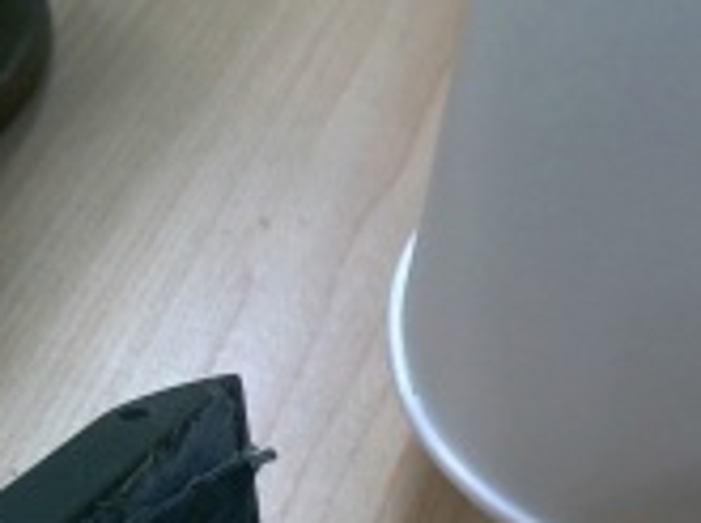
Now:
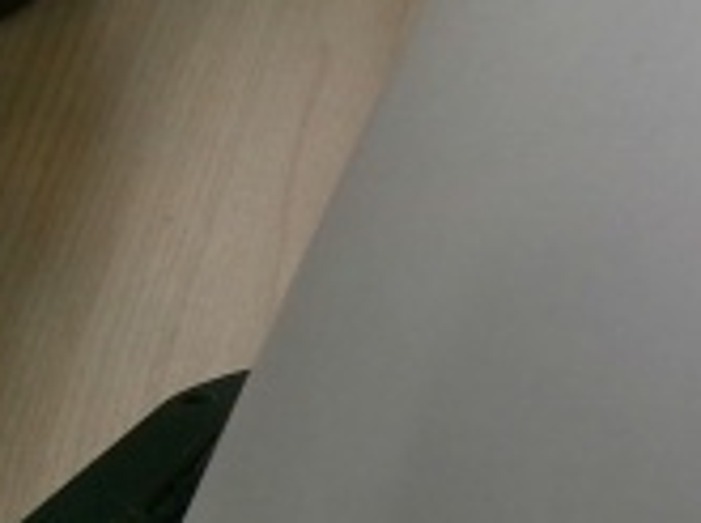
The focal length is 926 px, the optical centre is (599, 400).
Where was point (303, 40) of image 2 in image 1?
[223, 269]
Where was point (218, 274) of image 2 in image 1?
out of view
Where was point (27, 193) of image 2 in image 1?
out of view
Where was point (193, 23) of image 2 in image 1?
[94, 241]
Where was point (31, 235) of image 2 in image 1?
out of view
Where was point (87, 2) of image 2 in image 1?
out of view
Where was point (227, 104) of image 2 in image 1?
[117, 335]
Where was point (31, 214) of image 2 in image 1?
out of view
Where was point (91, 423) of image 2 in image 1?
out of view
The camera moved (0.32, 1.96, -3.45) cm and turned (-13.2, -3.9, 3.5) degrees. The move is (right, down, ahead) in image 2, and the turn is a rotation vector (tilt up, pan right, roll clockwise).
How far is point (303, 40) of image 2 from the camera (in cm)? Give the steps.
Match in image 1: (223, 269)
Lens distortion: small
With the camera's turn undone = (223, 269) rotated by (13.2, 3.9, -3.5) degrees = (261, 69)
Disparity in x = 261 − 303 = -42 px
Pixels from centre = 261 − 599 = -338 px
Depth = (focal length × move right − pixels from centre × move ahead) / disparity = (926 × 0.32 − (-338) × (-3.45)) / (-42) = (296.32 − 1166.1) / (-42) = -869.78 / (-42) = 20.7 cm
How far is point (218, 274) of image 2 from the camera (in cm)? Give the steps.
Match in image 1: out of view, so can't triangulate
Depth ≈ 19.3 cm
